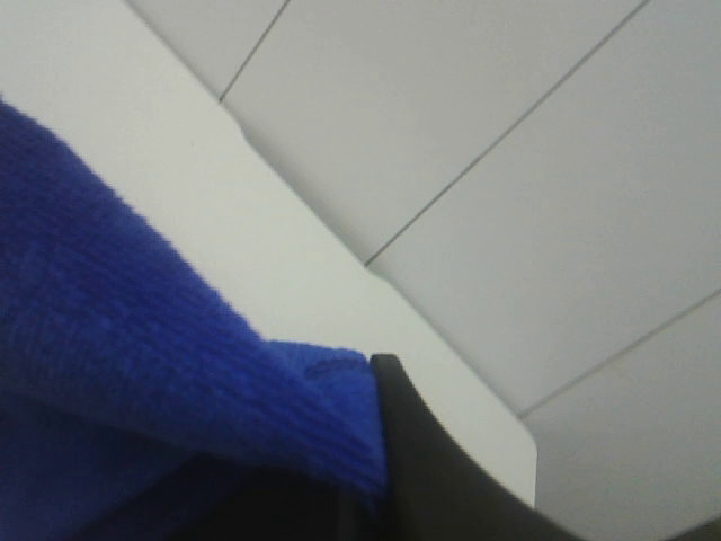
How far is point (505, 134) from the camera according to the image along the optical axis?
0.59m

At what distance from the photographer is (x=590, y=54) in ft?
1.77

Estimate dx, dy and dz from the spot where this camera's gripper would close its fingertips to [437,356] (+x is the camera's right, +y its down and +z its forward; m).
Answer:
(0.094, 0.098, 0.572)

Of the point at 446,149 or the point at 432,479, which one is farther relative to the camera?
the point at 446,149

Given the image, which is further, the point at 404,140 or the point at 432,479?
the point at 404,140

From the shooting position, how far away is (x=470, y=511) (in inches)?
2.58

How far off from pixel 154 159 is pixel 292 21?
21.6 cm

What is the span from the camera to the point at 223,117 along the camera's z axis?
0.71 m

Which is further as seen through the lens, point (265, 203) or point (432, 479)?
point (265, 203)

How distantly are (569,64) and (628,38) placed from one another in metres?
0.05

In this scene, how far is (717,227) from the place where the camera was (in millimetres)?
557

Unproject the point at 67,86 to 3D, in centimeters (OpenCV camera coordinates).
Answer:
(-29.9, -16.8, 58.0)

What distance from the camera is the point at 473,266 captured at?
0.67 metres

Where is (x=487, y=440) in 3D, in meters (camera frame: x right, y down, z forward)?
(0.147, 0.219, 0.656)

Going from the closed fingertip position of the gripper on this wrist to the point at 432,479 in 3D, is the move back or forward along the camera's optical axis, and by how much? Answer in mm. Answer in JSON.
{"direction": "back", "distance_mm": 47}

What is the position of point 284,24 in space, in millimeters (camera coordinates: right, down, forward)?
(-85, -254, 636)

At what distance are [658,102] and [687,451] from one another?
1.318ft

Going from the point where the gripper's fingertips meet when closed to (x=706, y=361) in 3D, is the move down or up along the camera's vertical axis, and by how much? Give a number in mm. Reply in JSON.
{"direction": "down", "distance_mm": 86}

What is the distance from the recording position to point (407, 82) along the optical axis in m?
0.61

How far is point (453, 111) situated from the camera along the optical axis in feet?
1.99

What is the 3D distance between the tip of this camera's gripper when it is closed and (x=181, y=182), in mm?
514

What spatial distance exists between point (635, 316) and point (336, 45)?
0.44 m

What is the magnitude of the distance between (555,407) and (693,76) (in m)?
0.40

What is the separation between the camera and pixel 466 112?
602 millimetres

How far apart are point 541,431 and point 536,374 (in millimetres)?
82
